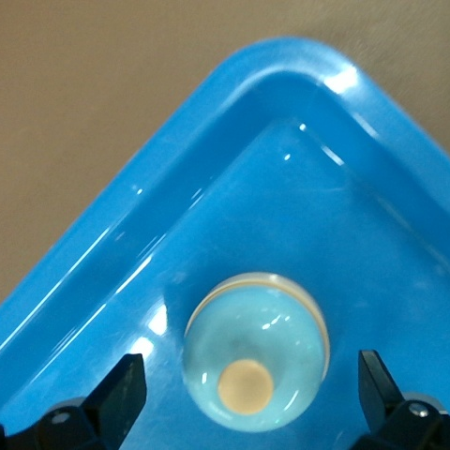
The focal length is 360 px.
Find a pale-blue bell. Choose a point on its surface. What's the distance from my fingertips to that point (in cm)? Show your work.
Where the fingertips would meet: at (252, 358), depth: about 16.4 cm
Pale-blue bell: at (255, 352), depth: about 13.5 cm
Ahead = object depth - fingertip depth = 13.5 - 16.4 = -2.9 cm
Right of the fingertips: about 0.3 cm
Down from the fingertips: about -1.3 cm
Straight-line distance = sqrt(ahead^2 + right^2 + down^2) = sqrt((-2.9)^2 + 0.3^2 + (-1.3)^2) = 3.2 cm
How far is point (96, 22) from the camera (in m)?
0.17
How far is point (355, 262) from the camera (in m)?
0.17
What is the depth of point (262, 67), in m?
0.13
